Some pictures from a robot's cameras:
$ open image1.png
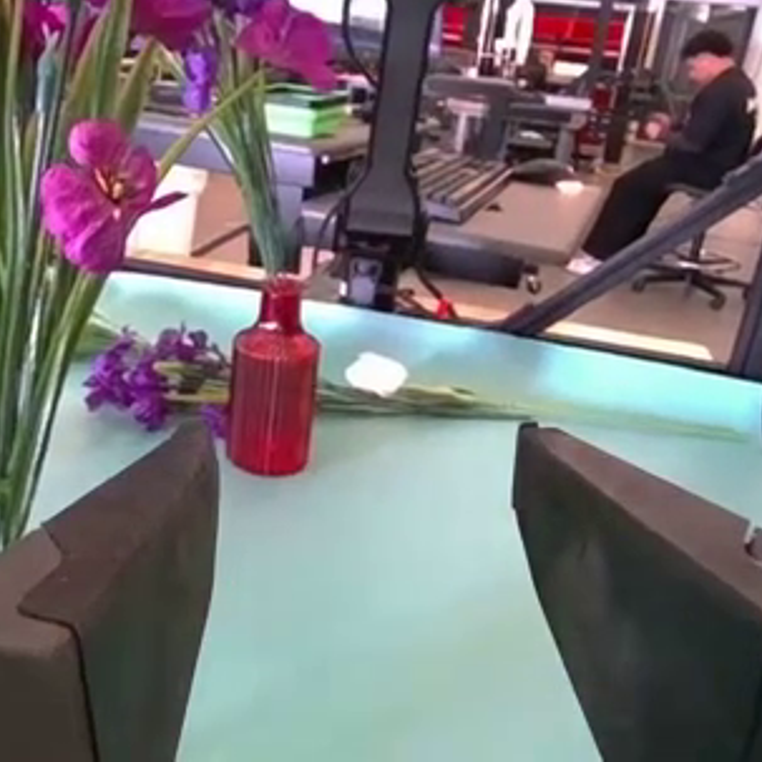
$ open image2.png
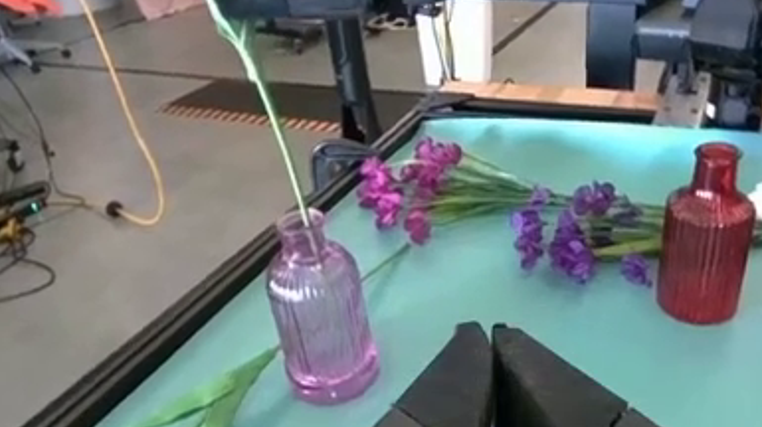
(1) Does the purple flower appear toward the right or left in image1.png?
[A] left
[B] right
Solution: A
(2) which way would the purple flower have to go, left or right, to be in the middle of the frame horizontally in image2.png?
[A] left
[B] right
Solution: A
